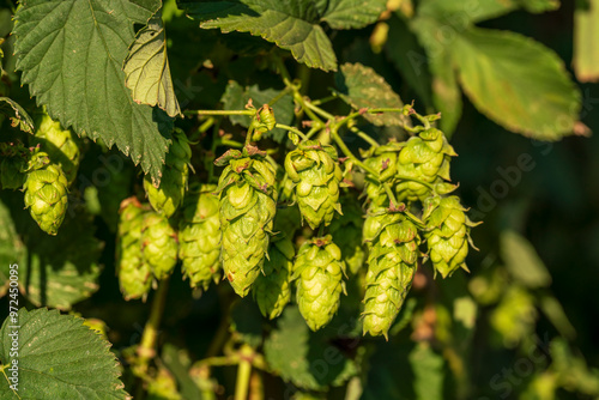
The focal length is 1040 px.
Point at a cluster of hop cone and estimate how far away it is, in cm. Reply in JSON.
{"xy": [270, 228], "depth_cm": 31.0}
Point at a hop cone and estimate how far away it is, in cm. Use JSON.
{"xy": [246, 214], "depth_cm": 30.4}
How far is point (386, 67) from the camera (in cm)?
45.6
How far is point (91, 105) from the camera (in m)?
0.320
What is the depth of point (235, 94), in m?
0.368
